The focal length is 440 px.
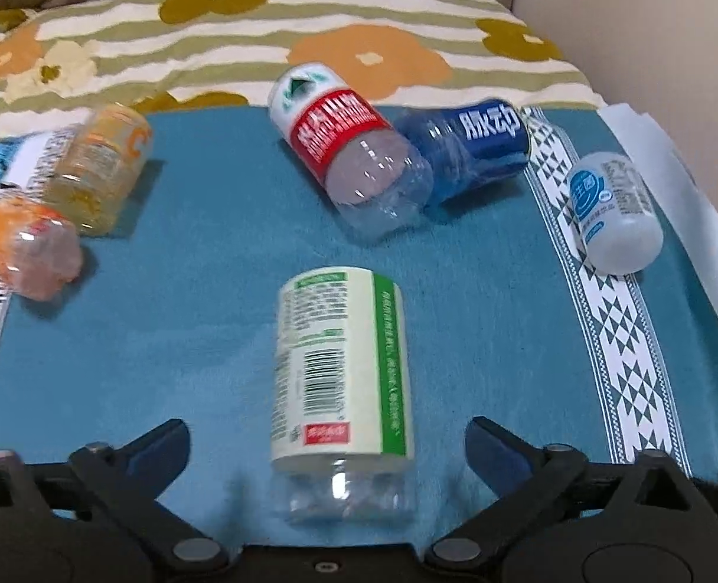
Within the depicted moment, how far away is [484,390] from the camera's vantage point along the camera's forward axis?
0.238 meters

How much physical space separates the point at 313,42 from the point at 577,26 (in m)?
0.717

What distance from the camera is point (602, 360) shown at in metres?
0.255

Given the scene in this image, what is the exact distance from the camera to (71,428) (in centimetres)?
20.1

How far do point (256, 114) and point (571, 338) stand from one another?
0.971 ft

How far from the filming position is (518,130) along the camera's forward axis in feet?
0.909

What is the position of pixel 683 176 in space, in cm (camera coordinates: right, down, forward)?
(29.2, -10.8, 30.6)

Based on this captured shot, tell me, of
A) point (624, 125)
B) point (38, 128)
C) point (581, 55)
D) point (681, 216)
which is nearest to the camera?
point (681, 216)

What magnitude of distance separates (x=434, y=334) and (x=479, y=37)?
85.3 centimetres

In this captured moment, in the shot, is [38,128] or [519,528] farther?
[38,128]

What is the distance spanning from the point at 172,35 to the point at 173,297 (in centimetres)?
79.8

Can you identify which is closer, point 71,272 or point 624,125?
point 71,272

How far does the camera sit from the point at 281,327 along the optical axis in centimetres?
19.4

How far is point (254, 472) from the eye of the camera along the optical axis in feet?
0.671

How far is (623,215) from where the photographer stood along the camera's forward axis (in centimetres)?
25.0

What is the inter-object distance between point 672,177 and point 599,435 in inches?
10.05

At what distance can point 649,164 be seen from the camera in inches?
13.77

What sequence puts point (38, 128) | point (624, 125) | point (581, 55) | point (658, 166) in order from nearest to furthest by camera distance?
point (658, 166)
point (624, 125)
point (38, 128)
point (581, 55)

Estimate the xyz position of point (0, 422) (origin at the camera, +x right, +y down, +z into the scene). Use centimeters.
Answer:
(-21.7, 7.6, 19.4)

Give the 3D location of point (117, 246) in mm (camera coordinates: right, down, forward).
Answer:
(-162, -32, 265)

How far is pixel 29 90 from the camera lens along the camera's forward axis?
665 millimetres

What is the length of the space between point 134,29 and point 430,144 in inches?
35.74

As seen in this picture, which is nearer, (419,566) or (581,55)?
(419,566)
